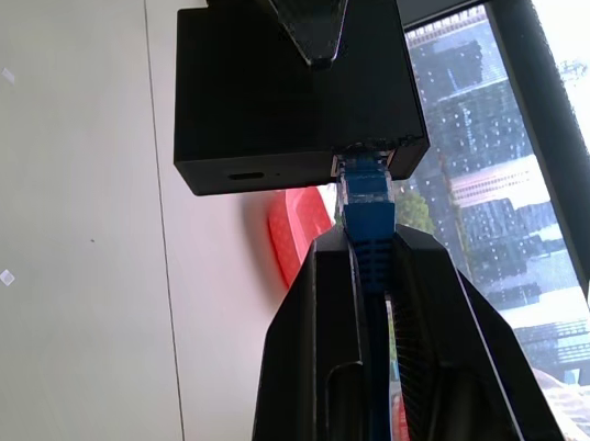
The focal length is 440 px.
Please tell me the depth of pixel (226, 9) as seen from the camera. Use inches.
Roughly 4.1in.
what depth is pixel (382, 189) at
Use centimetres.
Roughly 8.9cm.
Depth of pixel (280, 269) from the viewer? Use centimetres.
Roughly 51.5cm.
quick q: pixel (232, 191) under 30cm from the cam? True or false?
True.
